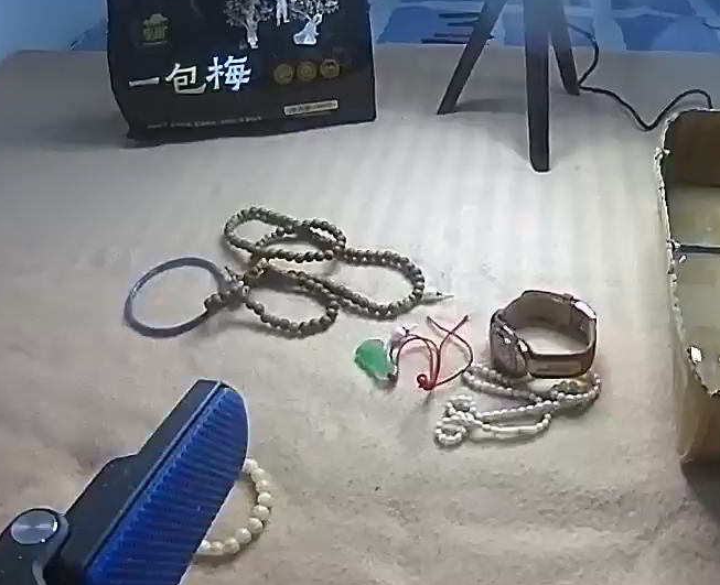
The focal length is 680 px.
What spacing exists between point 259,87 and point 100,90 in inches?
9.51

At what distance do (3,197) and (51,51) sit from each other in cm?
32.7

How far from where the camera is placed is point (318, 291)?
429 mm

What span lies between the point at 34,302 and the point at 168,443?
16.08 inches

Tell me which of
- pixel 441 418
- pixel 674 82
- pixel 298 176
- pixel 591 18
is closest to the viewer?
pixel 441 418

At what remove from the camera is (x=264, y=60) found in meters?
0.56

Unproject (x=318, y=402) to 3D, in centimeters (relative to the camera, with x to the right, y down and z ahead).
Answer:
(-2.4, 6.0, 36.7)

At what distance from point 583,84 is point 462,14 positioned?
0.859 feet

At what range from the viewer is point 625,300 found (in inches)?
15.43

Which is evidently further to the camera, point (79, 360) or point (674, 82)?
point (674, 82)

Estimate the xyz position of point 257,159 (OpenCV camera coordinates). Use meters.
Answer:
(-0.088, -0.108, 0.558)

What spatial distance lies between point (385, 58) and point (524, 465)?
1.614ft

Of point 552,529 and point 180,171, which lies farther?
point 180,171

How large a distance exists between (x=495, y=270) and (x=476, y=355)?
0.07m

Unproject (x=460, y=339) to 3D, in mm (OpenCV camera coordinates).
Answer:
(57, 28, 388)

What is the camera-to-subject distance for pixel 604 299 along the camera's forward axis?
1.299 ft

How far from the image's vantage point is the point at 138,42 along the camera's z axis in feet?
1.79

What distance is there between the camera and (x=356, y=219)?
0.48 metres

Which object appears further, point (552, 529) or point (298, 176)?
point (298, 176)

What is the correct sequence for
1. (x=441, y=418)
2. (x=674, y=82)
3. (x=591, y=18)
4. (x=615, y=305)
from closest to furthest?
(x=441, y=418) < (x=615, y=305) < (x=674, y=82) < (x=591, y=18)

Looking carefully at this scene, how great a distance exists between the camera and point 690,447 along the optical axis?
0.29 meters

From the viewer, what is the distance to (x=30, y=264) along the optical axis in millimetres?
483

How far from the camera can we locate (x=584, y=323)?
1.213ft
